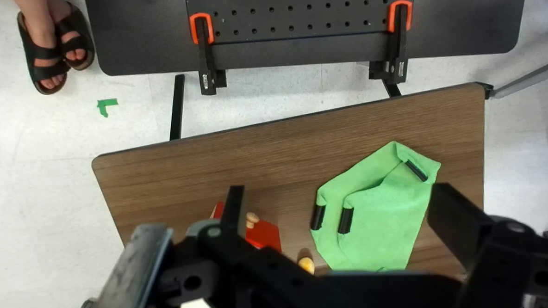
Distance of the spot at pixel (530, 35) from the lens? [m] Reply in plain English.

By my estimate, the spot at pixel (530, 35) is 1.129 m from the camera.

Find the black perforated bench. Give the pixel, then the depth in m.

(301, 52), 0.487 m

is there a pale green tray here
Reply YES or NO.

NO

